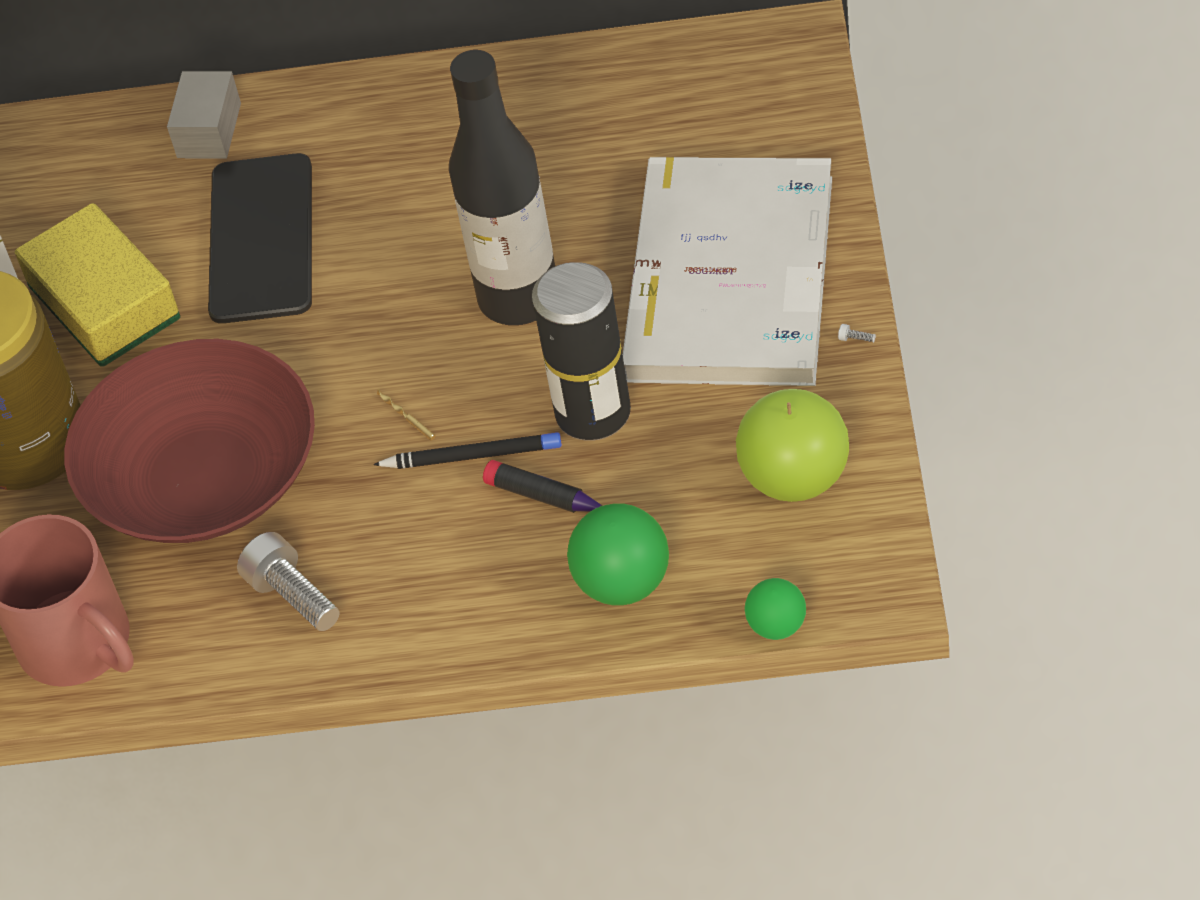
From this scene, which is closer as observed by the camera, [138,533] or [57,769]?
[138,533]

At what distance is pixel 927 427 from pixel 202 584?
1.131m

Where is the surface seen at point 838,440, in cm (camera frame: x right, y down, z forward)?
(15.7, -0.6, 189.6)

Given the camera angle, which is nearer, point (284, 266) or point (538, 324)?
point (538, 324)

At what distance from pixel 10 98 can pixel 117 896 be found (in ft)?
2.539

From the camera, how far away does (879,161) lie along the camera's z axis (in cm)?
312.5

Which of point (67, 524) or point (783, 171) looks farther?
point (783, 171)

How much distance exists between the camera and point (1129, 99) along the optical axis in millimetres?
3141

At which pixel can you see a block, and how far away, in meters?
[204,114], 2.169 meters

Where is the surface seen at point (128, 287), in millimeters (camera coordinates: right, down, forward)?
(-338, -116, 2062)

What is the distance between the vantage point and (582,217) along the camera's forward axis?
2.111m

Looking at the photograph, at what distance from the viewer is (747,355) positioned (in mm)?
1990

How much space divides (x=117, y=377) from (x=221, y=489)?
0.364 feet

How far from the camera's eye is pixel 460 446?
198.1cm

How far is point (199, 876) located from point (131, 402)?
0.784m

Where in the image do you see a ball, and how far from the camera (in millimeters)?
(618,554), 1850 millimeters

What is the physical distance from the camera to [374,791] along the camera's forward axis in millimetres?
2709

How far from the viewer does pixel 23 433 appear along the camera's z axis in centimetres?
196.1

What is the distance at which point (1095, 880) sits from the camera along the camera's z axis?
2.572 m
